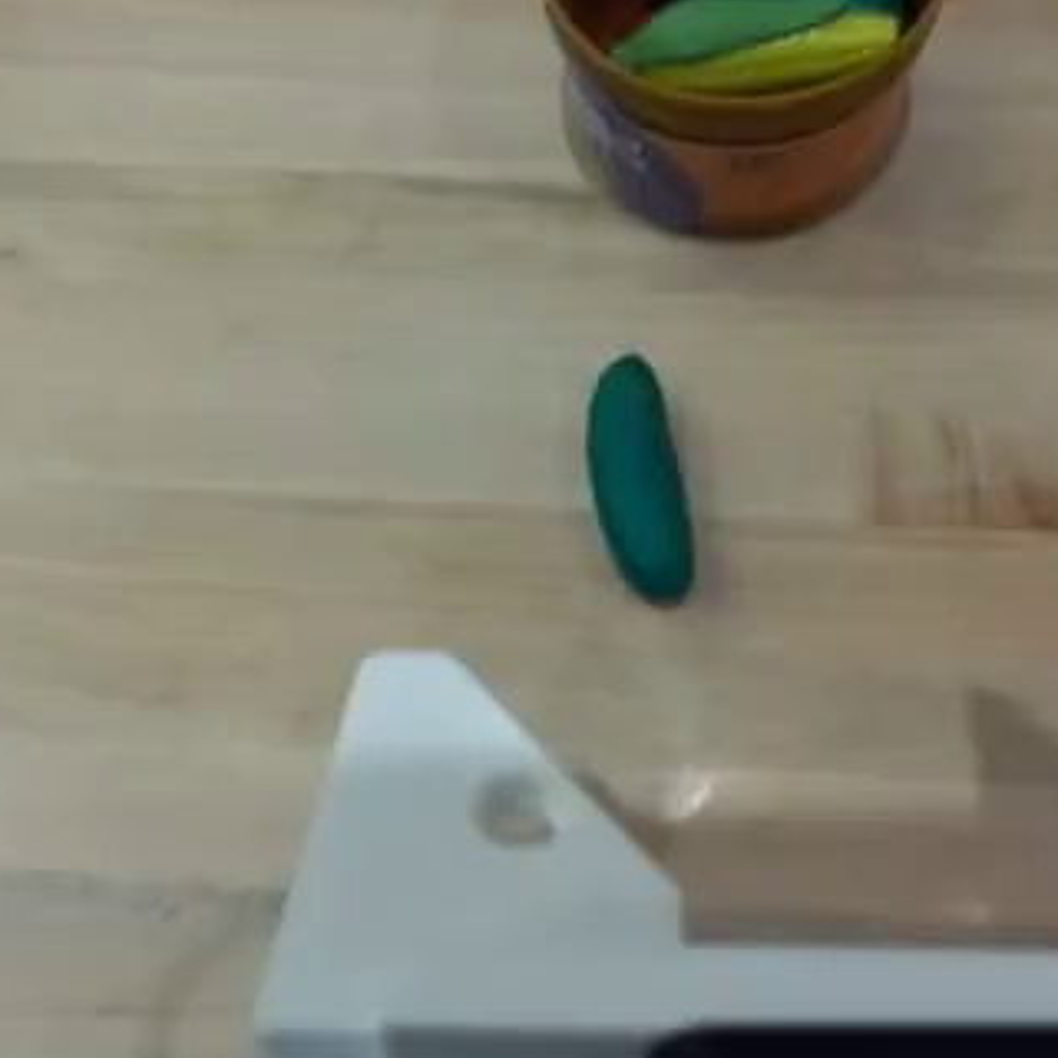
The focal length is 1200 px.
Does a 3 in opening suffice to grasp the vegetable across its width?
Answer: yes
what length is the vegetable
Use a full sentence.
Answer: The object referred to as the vegetable is roughly 3.5 in long.
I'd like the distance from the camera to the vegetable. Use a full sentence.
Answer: Relative to the camera, the vegetable sits at a depth of 16.2 in.
